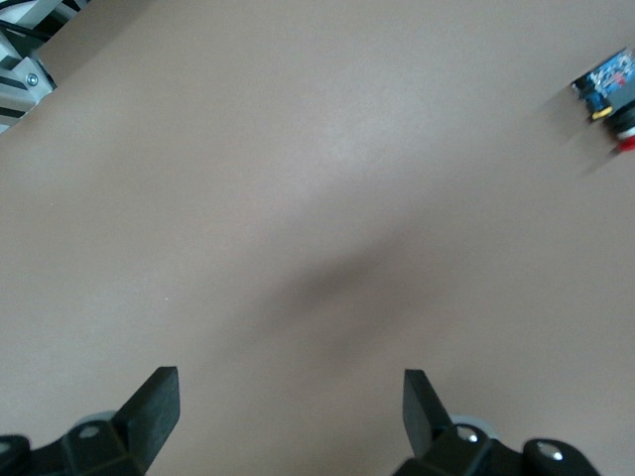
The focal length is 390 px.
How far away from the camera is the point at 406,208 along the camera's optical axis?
37.0 cm

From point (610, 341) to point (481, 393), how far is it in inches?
5.27

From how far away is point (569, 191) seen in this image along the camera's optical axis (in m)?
0.355

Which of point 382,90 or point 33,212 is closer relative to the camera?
point 382,90

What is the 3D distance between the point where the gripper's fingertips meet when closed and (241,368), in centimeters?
27.0

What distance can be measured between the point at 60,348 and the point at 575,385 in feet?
1.807

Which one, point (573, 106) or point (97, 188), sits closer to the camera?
point (573, 106)

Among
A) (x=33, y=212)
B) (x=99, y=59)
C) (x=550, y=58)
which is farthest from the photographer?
(x=33, y=212)

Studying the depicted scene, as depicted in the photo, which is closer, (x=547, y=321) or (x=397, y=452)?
(x=547, y=321)

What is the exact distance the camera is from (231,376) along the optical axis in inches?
16.27

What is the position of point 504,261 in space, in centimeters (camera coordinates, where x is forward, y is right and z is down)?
(37.0, 17.9, 2.1)

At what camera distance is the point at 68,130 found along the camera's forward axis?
15.15 inches

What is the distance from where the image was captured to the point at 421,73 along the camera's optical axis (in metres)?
0.350

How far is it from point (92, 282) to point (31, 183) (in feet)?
0.392

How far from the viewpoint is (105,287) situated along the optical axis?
0.409 metres

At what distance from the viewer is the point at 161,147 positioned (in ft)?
1.247

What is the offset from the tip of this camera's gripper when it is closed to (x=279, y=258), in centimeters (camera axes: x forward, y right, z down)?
(22.4, -3.0, -4.1)

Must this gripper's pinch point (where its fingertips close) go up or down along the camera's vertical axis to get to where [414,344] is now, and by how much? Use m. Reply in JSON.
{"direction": "down", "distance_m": 0.047}

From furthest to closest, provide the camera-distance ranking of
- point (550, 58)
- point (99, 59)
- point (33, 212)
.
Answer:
point (33, 212) → point (99, 59) → point (550, 58)

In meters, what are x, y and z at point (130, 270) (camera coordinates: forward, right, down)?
(0.403, -0.200, 0.032)

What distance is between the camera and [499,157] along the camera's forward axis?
355 millimetres

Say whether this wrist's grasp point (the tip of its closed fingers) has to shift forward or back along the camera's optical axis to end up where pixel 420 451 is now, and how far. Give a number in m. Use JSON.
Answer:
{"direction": "back", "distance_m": 0.041}

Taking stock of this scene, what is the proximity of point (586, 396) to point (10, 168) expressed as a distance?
63.7 cm

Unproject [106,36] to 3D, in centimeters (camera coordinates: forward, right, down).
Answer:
(36.7, -20.6, -19.7)

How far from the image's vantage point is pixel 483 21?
13.31 inches

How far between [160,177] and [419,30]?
11.15 inches

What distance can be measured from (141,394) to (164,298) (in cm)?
29.8
